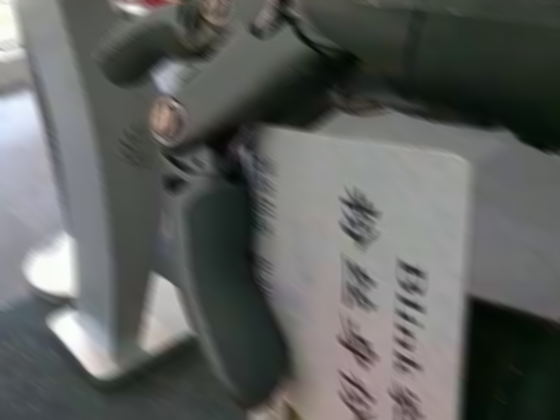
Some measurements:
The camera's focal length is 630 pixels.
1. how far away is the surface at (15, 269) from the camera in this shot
Approx. 6 feet
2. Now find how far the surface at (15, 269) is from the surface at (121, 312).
Approx. 2 feet
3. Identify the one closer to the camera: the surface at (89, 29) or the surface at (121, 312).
The surface at (89, 29)
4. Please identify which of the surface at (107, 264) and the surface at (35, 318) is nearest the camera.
The surface at (107, 264)
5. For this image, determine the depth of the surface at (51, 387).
Approx. 4 feet
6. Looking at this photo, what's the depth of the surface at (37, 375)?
Approx. 4 feet
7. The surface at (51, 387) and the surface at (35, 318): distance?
Approx. 1 foot
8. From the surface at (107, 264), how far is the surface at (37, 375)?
Approx. 1 foot
